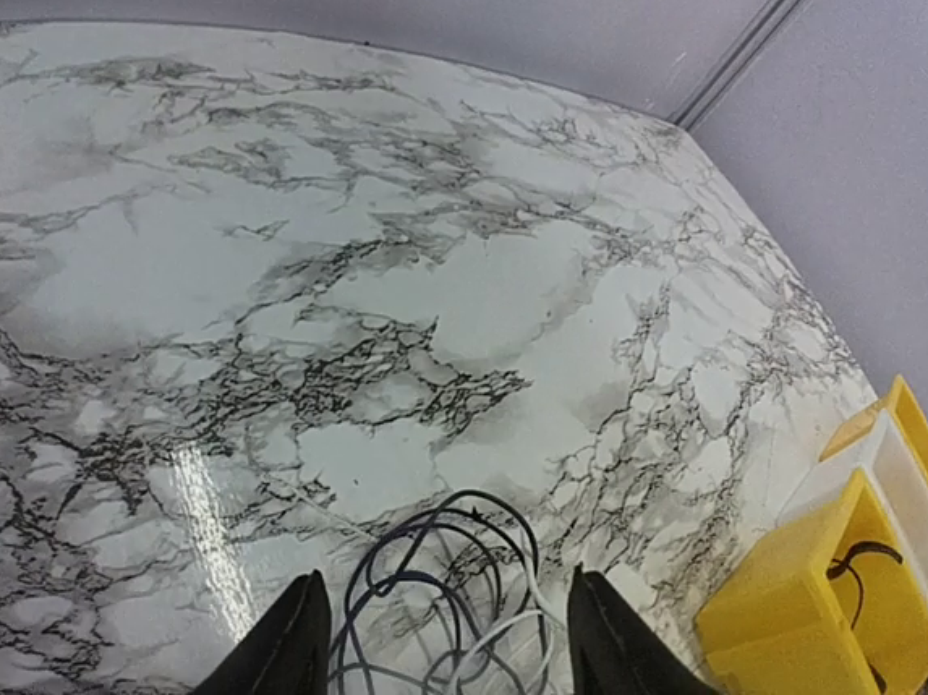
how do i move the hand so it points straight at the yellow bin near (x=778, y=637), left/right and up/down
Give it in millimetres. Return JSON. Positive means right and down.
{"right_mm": 148, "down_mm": 119}
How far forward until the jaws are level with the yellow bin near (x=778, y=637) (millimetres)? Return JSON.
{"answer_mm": 46}
